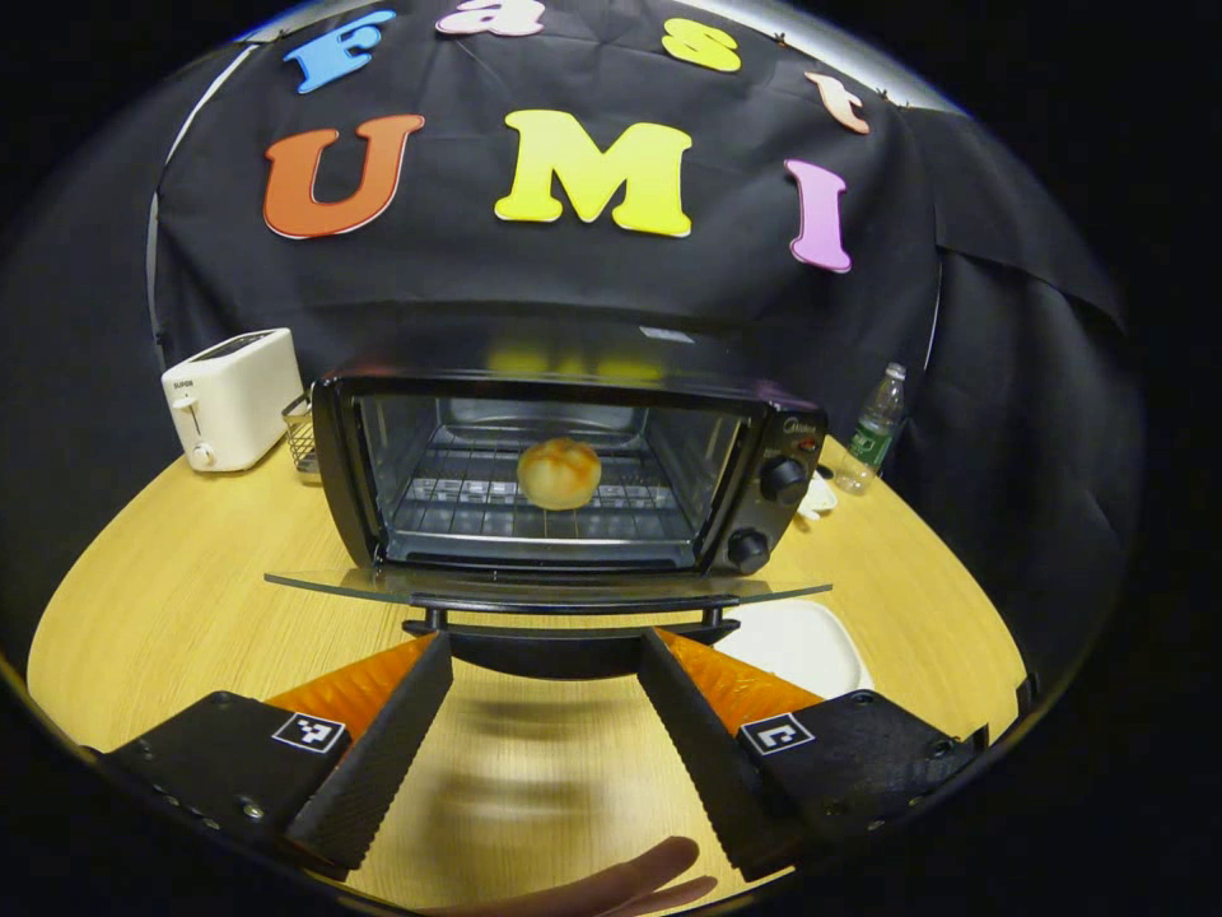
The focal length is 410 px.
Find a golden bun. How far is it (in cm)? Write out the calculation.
Location: (559, 471)
Endpoints: (517, 474), (600, 474)
Size in the image = 600 − 517 = 83 px
Real size ≈ 5.8 cm
Depth = focal length × real size / size in the image = 410 × 5.8 / 83 = 28.7 cm
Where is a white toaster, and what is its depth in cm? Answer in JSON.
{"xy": [232, 398], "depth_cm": 35.5}
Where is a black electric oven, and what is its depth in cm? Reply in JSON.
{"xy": [763, 440], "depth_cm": 21.0}
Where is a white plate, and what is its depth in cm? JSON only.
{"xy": [801, 637], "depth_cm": 24.3}
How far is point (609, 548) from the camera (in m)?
0.285
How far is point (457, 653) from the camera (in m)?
0.139
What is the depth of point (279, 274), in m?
0.516
